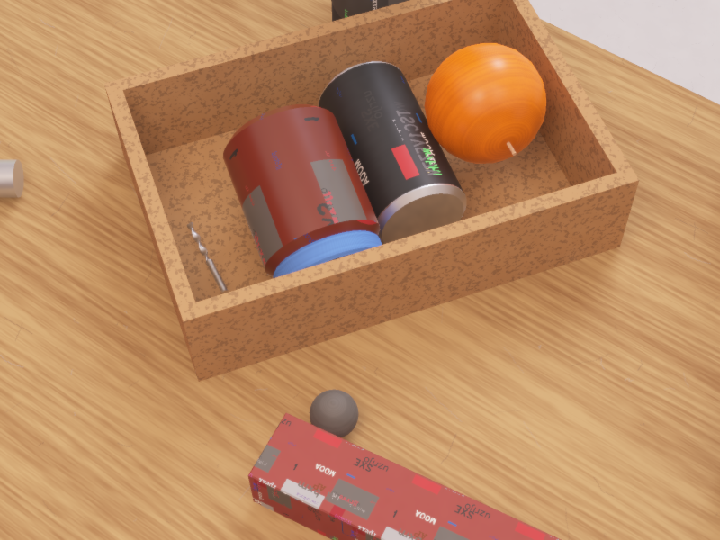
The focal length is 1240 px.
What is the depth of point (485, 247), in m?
0.788
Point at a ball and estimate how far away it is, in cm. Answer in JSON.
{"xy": [334, 412], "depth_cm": 75.1}
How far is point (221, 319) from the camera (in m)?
0.747
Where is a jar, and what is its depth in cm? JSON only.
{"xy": [300, 189], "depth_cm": 76.6}
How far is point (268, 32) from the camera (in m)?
0.964
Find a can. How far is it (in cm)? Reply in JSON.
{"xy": [393, 150], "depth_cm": 81.1}
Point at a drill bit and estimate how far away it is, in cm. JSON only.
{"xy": [209, 261], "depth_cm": 83.8}
